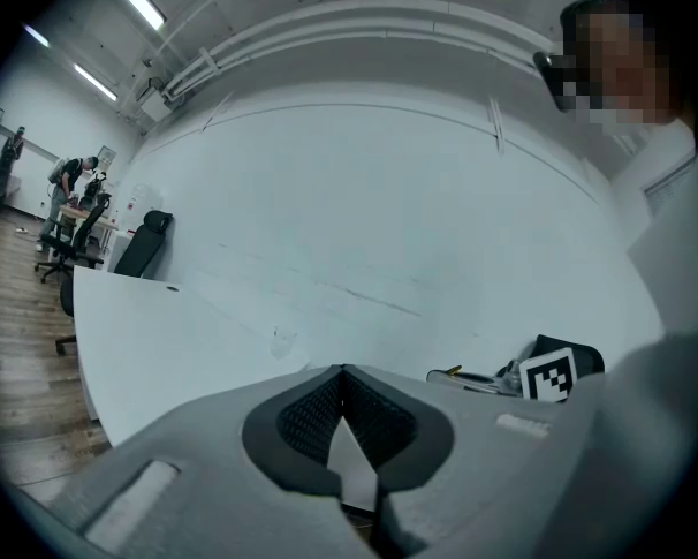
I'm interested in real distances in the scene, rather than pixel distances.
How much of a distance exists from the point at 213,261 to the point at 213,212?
1.091 ft

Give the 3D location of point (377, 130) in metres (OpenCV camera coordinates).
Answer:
(0.154, -0.804, 0.765)

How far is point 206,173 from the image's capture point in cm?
97.1

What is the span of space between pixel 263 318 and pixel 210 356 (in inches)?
16.23

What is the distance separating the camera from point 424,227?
64.7 cm

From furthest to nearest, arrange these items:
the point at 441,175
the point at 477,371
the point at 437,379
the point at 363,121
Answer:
the point at 363,121 → the point at 441,175 → the point at 477,371 → the point at 437,379

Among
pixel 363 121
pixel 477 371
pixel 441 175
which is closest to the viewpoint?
pixel 477 371

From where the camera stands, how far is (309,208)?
745 mm

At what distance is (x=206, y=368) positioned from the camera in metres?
0.700

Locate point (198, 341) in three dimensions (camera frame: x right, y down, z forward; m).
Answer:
(-0.812, 0.338, 0.734)

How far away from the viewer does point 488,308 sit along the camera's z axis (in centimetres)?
55.9

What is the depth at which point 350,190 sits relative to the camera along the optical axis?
2.377 feet

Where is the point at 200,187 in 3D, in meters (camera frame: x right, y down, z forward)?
(-1.083, -0.680, 0.952)

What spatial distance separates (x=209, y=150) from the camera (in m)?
1.039

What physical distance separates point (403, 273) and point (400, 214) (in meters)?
0.245

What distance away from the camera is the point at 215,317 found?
734 mm

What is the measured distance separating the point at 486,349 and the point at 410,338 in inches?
12.29

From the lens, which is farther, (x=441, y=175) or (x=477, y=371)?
(x=441, y=175)

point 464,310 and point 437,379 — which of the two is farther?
point 464,310

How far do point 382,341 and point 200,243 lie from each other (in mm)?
1130

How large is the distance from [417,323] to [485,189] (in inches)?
27.11

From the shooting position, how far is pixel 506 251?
57.7 centimetres

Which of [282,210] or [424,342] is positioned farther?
[282,210]
